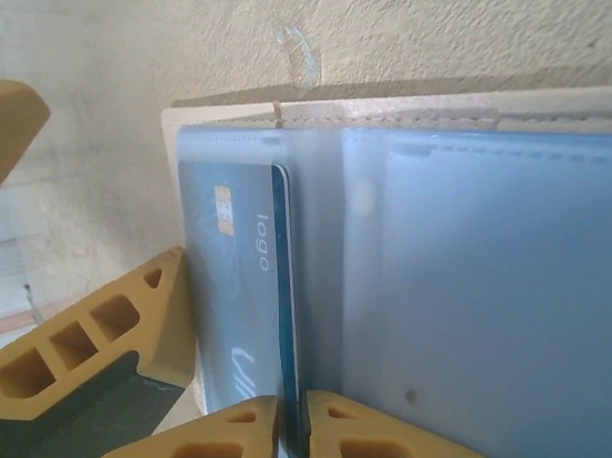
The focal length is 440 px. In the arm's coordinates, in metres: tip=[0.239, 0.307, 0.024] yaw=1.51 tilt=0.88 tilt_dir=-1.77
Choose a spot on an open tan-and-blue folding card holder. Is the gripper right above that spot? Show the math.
Open tan-and-blue folding card holder: pixel (493, 280)
Where the gripper would land: (293, 412)
Error right in the image ≈ 0.035 m
Error up in the image ≈ 0.041 m
Image right, in the arm's axes = (cos(yaw), sin(yaw)) = (cos(1.51), sin(1.51)) = (0.061, 0.998)
Image up, in the arm's axes = (-sin(yaw), cos(yaw)) = (-0.998, 0.061)
Move = error right × image right + error up × image up = 0.035 × (0.061, 0.998) + 0.041 × (-0.998, 0.061) = (-0.039, 0.037) m
New position = tip + move = (0.239, 0.307) + (-0.039, 0.037) = (0.200, 0.344) m
Length of the move = √((-0.039)² + 0.037²) = 0.054 m
Lined up (within 0.02 m)? 0.054 ≥ 0.02, so no
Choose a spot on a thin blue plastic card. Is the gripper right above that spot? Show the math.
Thin blue plastic card: pixel (232, 270)
Where the gripper would land: (293, 412)
Error right in the image ≈ -0.024 m
Error up in the image ≈ 0.026 m
Image right, in the arm's axes = (cos(yaw), sin(yaw)) = (cos(1.51), sin(1.51)) = (0.061, 0.998)
Image up, in the arm's axes = (-sin(yaw), cos(yaw)) = (-0.998, 0.061)
Move = error right × image right + error up × image up = -0.024 × (0.061, 0.998) + 0.026 × (-0.998, 0.061) = (-0.027, -0.022) m
New position = tip + move = (0.239, 0.307) + (-0.027, -0.022) = (0.212, 0.285) m
Length of the move = √((-0.027)² + (-0.022)²) = 0.035 m
Lined up (within 0.02 m)? 0.035 ≥ 0.02, so no
